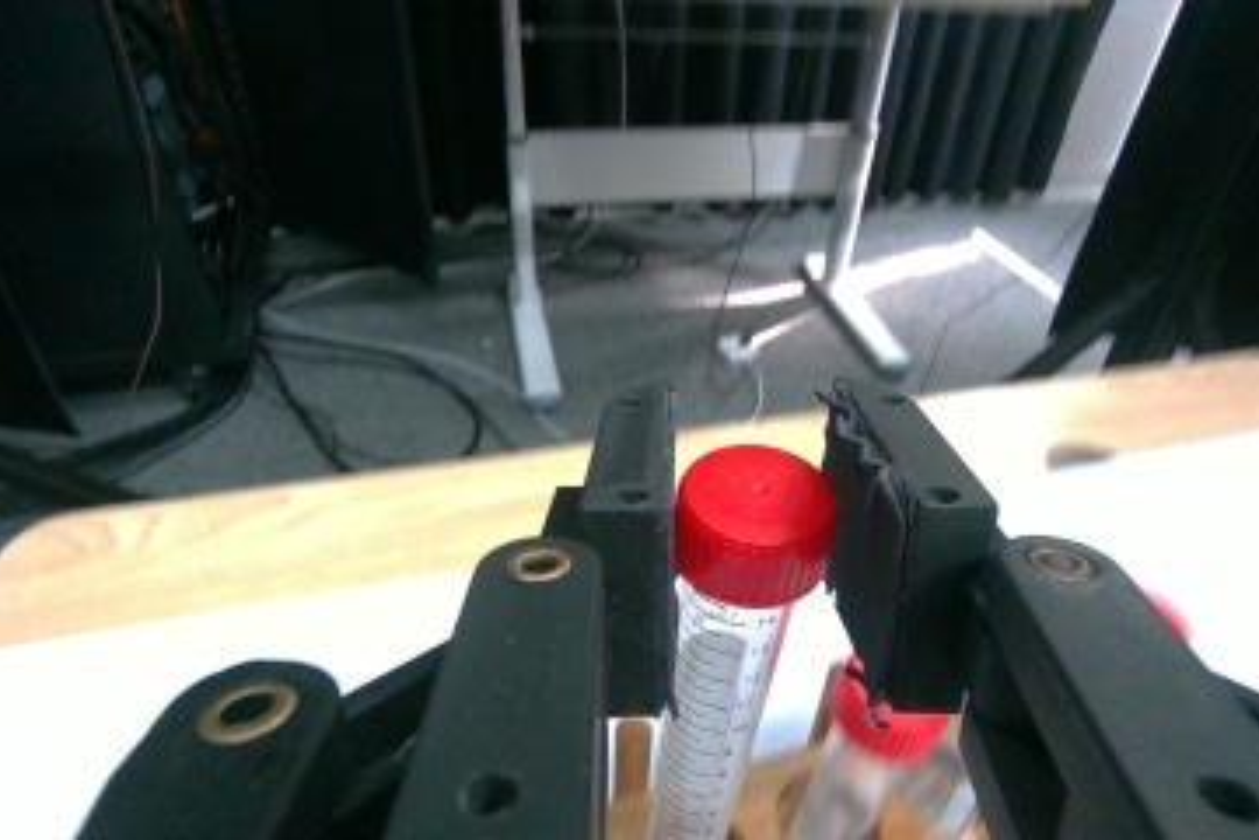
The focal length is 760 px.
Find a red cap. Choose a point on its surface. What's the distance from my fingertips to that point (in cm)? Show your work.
Where the fingertips would meet: at (752, 465), depth ≈ 11.2 cm
Red cap: at (757, 502), depth ≈ 9.8 cm
Forward = object depth − fingertip depth = 9.8 − 11.2 = -1.4 cm
Right of the fingertips ≈ -0.1 cm
Down from the fingertips ≈ 0.4 cm
Total distance = √(forward² + right² + down²) = √((-1.4)² + (-0.1)² + 0.4²) = 1.5 cm
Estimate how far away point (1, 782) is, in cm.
24.0
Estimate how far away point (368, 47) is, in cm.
129.0
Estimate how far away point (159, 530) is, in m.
0.351
